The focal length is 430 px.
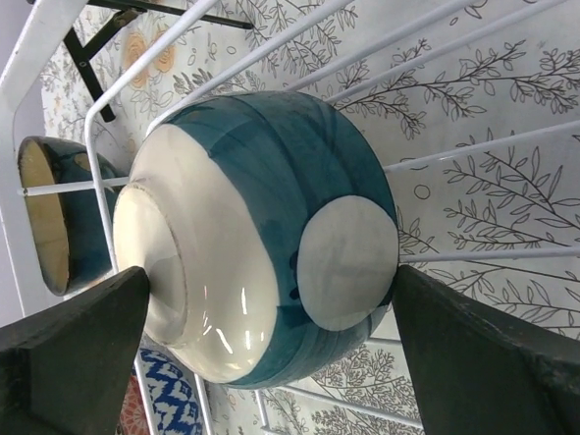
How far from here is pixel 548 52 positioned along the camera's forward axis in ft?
0.422

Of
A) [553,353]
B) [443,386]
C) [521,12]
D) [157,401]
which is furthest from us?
[157,401]

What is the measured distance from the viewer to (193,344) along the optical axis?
12.4 cm

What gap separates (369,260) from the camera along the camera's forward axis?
4.88 inches

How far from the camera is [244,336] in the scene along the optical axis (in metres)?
0.114

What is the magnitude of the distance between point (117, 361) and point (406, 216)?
11.7cm

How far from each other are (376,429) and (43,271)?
292mm

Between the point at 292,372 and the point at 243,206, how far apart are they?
2.02 inches

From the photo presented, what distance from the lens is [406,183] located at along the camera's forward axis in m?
0.168

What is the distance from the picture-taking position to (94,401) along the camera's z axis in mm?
101

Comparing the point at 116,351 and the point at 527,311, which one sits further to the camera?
the point at 527,311

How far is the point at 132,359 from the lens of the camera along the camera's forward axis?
127 millimetres

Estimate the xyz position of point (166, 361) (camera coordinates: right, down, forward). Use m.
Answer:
(-0.087, 0.102, 0.293)

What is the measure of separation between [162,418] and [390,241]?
0.206 meters

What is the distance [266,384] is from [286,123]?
76 millimetres

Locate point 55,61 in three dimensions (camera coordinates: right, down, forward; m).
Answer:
(-0.243, -0.161, 0.428)

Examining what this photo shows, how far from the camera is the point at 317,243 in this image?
0.113 metres

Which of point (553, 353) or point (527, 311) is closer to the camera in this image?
point (553, 353)

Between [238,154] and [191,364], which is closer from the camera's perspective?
[238,154]

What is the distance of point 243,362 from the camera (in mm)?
116

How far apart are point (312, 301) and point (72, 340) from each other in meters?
0.059

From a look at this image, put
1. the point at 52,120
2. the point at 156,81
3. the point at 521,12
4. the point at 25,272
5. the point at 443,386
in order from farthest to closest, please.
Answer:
the point at 52,120 > the point at 156,81 > the point at 25,272 > the point at 521,12 > the point at 443,386

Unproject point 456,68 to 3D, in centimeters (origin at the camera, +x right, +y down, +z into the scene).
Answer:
(5.7, -5.1, 14.8)
